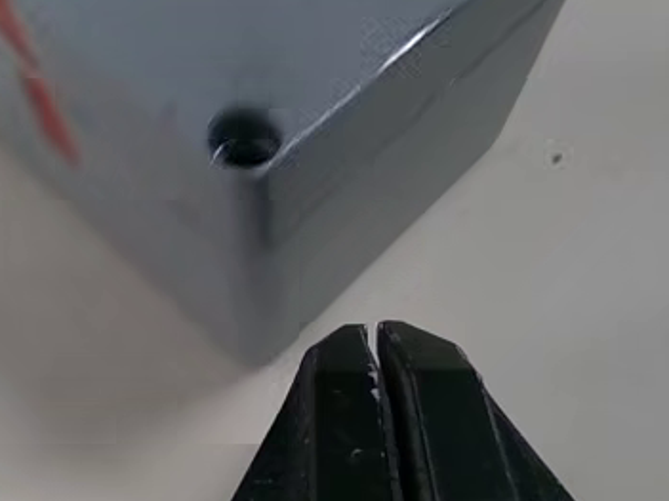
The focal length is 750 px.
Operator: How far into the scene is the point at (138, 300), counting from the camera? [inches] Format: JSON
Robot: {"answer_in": 5.3}
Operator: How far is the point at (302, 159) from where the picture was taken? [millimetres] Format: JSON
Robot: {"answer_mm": 86}
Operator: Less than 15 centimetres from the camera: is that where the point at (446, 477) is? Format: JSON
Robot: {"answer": true}
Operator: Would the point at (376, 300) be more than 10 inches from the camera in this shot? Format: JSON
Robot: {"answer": false}
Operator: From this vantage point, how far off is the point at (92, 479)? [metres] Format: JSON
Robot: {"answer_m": 0.120}
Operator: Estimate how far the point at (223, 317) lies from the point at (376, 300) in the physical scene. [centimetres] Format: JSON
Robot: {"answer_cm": 3.2}
